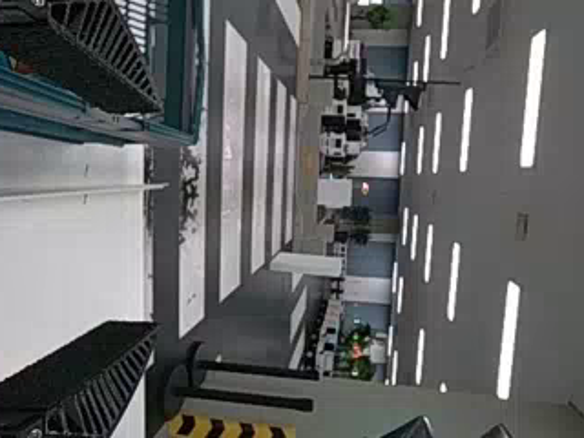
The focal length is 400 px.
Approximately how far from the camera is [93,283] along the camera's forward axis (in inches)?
21.58

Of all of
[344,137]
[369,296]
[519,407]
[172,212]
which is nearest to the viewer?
[172,212]

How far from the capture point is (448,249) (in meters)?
6.78

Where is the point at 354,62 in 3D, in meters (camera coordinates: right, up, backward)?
(1.360, 3.366, -8.450)

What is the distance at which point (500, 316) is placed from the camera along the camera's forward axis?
13.678 ft

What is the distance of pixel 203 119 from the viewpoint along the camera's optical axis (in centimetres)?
273.3

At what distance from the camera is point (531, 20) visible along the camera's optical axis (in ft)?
12.56

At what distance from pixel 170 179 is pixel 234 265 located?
57.38 inches

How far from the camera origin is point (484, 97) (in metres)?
5.21

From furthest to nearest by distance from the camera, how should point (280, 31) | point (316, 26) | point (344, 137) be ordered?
point (344, 137) > point (316, 26) > point (280, 31)

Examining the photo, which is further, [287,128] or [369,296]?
[369,296]

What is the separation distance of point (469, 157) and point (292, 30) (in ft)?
10.41

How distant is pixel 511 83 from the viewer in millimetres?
4270

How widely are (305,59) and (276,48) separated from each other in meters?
1.71

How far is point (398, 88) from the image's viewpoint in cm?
610.4

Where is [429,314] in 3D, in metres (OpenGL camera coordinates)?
(2.788, -1.938, -7.914)

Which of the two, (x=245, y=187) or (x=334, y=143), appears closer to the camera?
(x=245, y=187)

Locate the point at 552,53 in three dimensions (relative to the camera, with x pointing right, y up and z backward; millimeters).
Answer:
(2289, 1457, -3379)

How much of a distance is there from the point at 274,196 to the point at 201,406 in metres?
2.94

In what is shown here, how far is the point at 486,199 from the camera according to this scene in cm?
490.9

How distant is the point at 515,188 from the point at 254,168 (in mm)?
2708

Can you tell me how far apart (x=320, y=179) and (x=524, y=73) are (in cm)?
509.1
